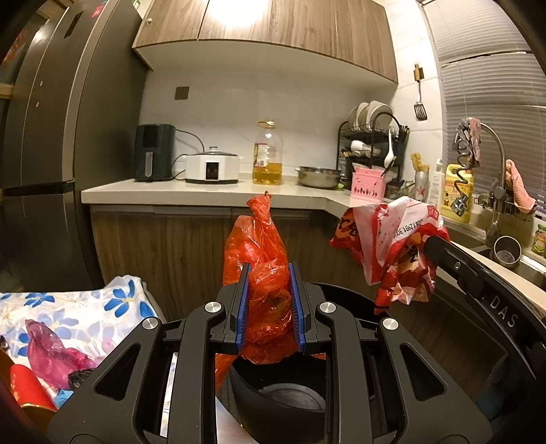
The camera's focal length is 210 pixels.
Q1. camera-to-steel bowl at column 319, row 176 minus camera-to-cooker at column 211, row 169? Measure in cm. No need to be exact. Say it as you would aloud.
A1. Nineteen centimetres.

Q2. Estimate depth: the black bin at column 341, row 293. Measure in cm. No need to be exact. Say it as you would aloud.
A2. Thirty centimetres.

Q3. Please estimate how far the black bin at column 341, row 293 lies from the crumpled orange plastic bag at column 262, row 252. Measure in cm. No need to be exact. Say it as you would aloud.
A3. Twenty-three centimetres.

Q4. Checking: how far is the air fryer at column 154, row 152 from my camera right now? Measure in cm. No need to be exact. Say it as you would aloud.
A4. Eighty-eight centimetres.

Q5. How far is the dish rack at column 374, row 136 from where the picture was taken? Measure in cm. No need to be exact. Say it as you would aloud.
A5. Ninety-five centimetres.

Q6. Can you tell if the crumpled orange plastic bag at column 262, row 252 is more than 30 centimetres away from the camera? Yes or no?
A6. No.

Q7. I'd like the distance from the camera to the oil bottle at column 267, row 153. Measure in cm. No need to be exact. Say it as you would aloud.
A7. One hundred two centimetres.

Q8. Straight-line distance, the oil bottle at column 267, row 153 to the cooker at column 211, row 169? Measure in cm. No need to be exact. Say it as you would aloud.
A8. Thirty centimetres.

